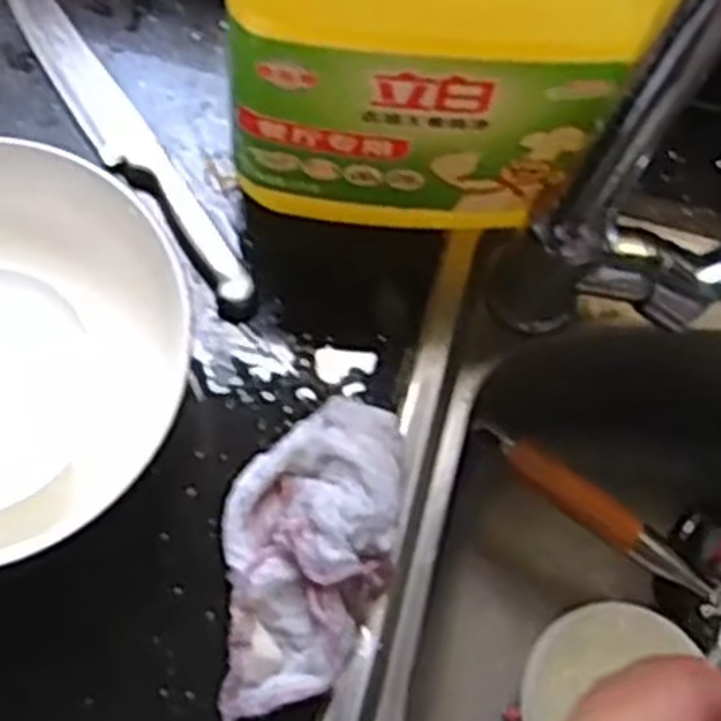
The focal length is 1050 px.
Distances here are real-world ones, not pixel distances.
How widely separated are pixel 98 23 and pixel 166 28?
4.2cm

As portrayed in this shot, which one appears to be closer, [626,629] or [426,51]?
[426,51]

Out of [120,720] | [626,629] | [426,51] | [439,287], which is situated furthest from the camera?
[626,629]

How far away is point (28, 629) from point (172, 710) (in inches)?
2.98

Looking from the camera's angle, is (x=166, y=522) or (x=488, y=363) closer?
(x=166, y=522)

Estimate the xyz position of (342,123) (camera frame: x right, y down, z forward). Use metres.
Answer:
(-0.009, -0.111, 0.476)

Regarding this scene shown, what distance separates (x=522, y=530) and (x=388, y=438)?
0.241 m

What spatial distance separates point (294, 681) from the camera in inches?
19.68

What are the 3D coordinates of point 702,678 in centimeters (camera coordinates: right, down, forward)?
(13.9, 12.7, 46.2)

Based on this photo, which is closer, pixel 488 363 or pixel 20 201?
pixel 20 201

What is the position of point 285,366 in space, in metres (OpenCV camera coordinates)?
(-0.041, 0.002, 0.565)

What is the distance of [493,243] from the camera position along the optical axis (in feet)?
1.961

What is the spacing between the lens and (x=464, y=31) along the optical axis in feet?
1.379

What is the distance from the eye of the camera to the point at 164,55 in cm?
61.5

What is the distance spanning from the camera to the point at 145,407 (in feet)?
1.688

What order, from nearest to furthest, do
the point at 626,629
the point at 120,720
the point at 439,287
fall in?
the point at 120,720, the point at 439,287, the point at 626,629

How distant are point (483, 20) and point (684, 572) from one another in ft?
1.245

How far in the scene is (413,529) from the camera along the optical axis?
1.807 ft

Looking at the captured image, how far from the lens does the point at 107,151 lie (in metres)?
0.586

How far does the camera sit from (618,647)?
64.5cm

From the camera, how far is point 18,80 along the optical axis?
60.0 cm

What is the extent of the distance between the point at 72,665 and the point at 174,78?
327 millimetres

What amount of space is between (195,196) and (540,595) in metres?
0.359
